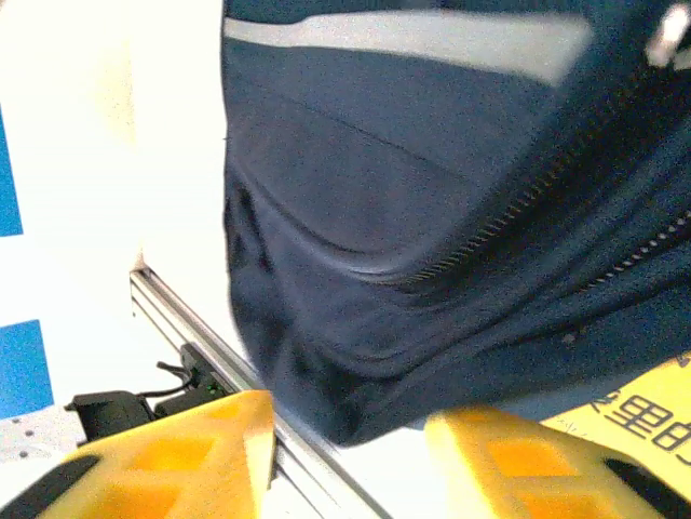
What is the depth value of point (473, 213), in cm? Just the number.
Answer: 12.5
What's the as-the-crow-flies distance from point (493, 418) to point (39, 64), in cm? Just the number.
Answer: 63.5
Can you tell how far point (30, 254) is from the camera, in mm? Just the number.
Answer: 565
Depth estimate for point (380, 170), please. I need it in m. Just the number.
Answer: 0.162
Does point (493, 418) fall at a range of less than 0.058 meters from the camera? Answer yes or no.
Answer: no
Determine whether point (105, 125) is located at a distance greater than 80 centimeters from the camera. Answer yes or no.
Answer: no
